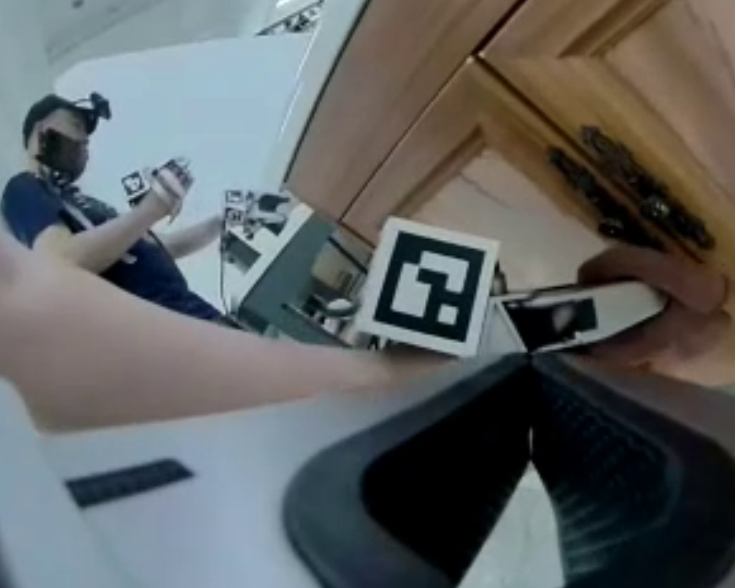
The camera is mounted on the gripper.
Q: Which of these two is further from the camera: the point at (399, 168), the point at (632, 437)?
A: point at (399, 168)
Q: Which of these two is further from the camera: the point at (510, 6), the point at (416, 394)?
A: point at (510, 6)
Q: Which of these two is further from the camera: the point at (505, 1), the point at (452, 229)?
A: point at (452, 229)
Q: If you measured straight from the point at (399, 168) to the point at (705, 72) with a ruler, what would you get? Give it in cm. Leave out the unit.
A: 24.4
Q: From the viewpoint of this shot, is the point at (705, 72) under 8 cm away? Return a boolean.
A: false
